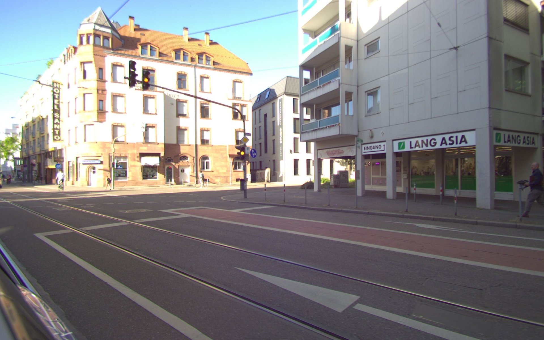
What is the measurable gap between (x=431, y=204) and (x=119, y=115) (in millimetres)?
33802

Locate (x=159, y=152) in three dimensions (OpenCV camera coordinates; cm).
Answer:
(-1342, -206, 3513)

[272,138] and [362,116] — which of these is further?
[272,138]

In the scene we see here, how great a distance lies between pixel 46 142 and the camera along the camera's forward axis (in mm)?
44321

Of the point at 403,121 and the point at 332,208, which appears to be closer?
the point at 332,208

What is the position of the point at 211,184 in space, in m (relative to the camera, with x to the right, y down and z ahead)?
(-7.66, 2.04, 38.61)

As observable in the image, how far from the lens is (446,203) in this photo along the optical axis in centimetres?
1332

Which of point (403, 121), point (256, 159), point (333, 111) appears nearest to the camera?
point (403, 121)

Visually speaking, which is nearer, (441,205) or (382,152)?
(441,205)

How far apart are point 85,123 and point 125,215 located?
2861 centimetres

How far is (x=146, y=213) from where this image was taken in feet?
35.4

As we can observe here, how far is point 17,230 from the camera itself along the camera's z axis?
7711 mm

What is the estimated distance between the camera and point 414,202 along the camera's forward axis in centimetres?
1409

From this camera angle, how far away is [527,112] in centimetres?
1233

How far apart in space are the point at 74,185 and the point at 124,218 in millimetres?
32755

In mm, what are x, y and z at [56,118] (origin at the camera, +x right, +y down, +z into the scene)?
(-27693, -6520, 37105)

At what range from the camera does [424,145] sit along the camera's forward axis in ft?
44.7

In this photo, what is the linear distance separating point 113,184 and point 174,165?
7791 mm

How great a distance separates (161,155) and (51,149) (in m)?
19.7

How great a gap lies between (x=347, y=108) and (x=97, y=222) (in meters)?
15.4

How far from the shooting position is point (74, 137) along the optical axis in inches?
1384

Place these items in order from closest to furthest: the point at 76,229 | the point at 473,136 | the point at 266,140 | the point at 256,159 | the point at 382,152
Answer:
the point at 76,229, the point at 473,136, the point at 382,152, the point at 256,159, the point at 266,140

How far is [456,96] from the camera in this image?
12.3m
